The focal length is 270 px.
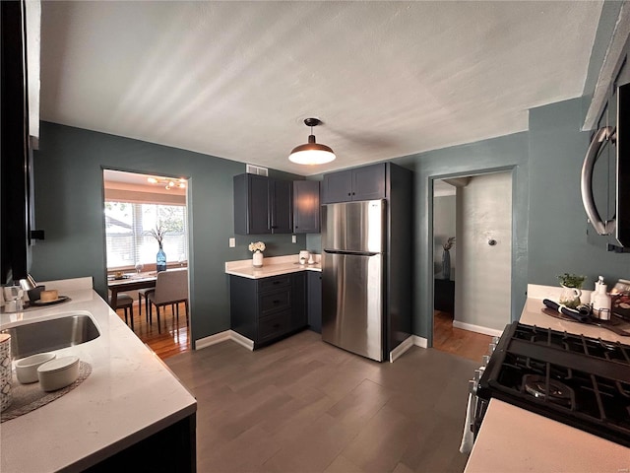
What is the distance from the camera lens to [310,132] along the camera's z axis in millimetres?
2494

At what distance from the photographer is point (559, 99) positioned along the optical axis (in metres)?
1.83

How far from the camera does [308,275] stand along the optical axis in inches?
144

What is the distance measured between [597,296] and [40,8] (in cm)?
294

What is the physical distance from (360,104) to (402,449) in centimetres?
232

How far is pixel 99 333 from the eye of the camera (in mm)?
1382

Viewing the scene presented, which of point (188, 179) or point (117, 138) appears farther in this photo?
point (188, 179)

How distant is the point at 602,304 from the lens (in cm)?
148

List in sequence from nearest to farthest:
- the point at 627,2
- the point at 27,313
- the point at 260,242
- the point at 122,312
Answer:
the point at 627,2
the point at 27,313
the point at 260,242
the point at 122,312

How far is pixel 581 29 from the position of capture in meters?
1.21

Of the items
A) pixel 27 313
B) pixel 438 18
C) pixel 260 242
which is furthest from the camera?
pixel 260 242

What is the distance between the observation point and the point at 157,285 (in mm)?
3617

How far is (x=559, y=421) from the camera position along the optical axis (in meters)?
0.73

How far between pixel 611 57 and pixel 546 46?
0.42 metres

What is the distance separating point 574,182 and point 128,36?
274 centimetres

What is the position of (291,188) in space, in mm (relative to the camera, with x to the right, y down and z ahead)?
(-331, -684, 3846)

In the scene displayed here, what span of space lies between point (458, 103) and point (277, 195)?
2354 mm

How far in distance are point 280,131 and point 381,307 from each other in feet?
6.59

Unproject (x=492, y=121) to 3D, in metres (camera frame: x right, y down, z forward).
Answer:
(1.49, -0.96, 2.25)

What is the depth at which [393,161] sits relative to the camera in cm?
339

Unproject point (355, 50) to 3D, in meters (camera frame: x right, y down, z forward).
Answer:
(0.21, -0.94, 1.36)

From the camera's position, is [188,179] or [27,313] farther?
[188,179]

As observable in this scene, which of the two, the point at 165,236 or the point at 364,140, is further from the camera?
the point at 165,236
